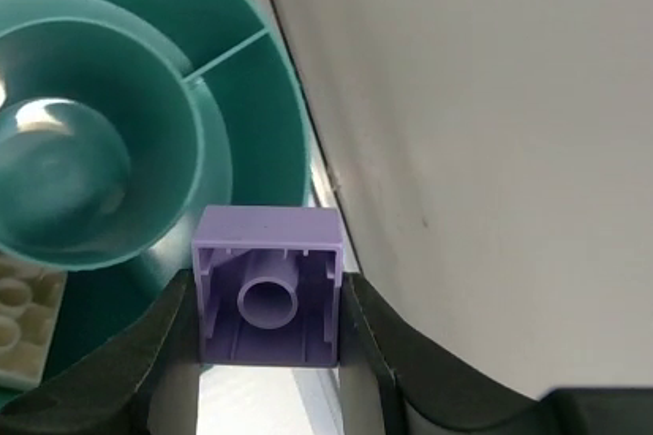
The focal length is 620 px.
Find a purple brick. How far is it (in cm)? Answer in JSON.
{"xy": [267, 263], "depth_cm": 13.2}
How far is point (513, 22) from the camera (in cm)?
20.9
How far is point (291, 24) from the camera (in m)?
0.34
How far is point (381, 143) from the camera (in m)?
0.30
